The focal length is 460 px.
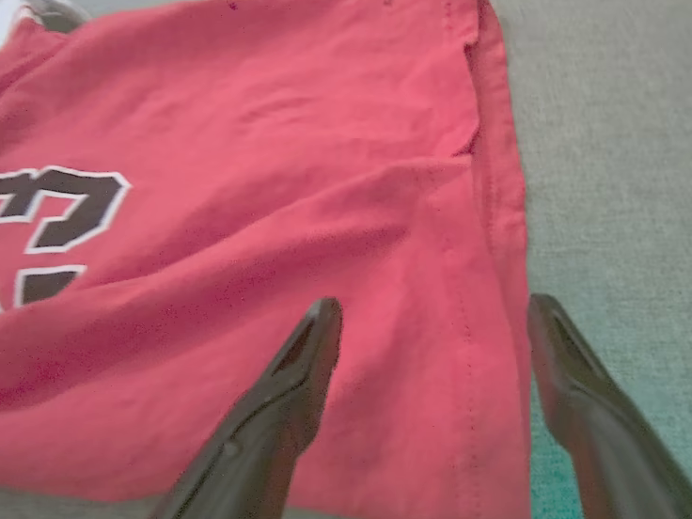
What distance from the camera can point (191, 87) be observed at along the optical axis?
223 mm

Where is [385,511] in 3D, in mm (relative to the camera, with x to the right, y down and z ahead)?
(10, 63, 114)

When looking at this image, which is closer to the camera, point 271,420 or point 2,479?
point 271,420

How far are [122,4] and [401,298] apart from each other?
12.57 inches

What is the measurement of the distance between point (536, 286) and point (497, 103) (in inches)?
3.32

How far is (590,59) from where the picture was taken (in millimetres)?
194

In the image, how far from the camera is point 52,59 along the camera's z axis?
0.779 feet

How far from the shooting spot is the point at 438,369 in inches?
4.77

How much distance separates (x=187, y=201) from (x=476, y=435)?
124 millimetres

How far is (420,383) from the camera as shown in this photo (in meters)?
0.12

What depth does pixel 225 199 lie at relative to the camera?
169 mm

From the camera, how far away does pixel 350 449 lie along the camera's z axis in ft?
0.39

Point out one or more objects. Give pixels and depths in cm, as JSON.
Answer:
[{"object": "garment", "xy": [435, 406], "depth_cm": 11.8}]

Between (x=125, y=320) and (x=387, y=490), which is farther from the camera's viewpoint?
(x=125, y=320)

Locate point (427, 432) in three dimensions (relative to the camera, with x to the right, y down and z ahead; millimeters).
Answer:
(21, 45, 117)

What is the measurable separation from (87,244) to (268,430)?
0.442 feet

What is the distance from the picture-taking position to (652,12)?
8.15 inches

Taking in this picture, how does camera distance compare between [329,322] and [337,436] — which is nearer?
[329,322]
